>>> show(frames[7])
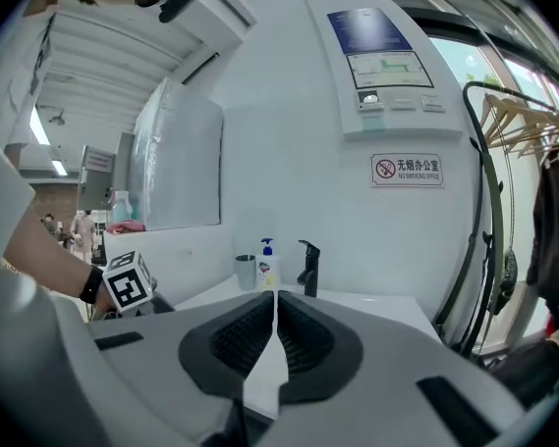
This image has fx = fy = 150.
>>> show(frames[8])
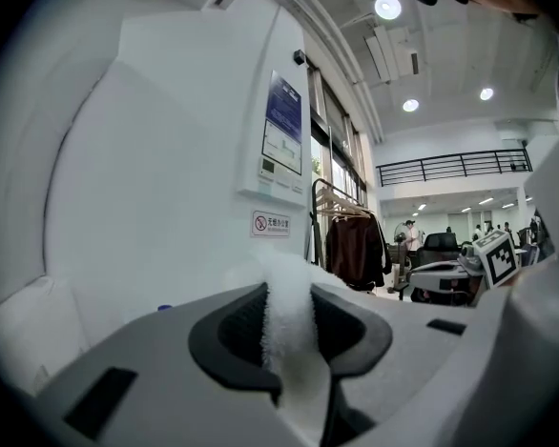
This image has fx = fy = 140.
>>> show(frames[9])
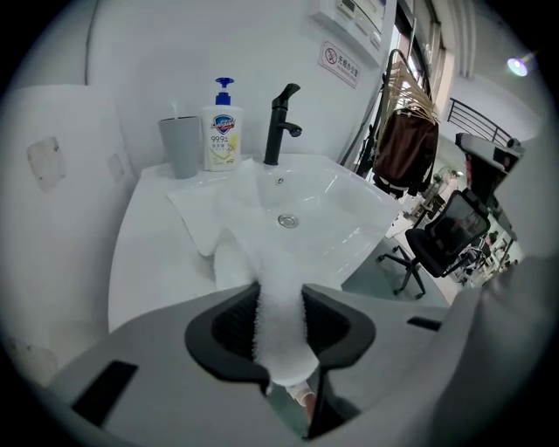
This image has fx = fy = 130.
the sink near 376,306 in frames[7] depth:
15.1 inches.
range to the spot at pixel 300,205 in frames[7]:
22.0 inches.
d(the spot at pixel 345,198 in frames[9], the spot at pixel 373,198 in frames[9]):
3.8 inches.
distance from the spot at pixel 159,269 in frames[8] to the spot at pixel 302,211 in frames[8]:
28.6 inches.
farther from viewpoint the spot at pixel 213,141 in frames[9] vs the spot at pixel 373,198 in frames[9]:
The spot at pixel 373,198 in frames[9].
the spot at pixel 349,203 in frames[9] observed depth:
17.5 inches.
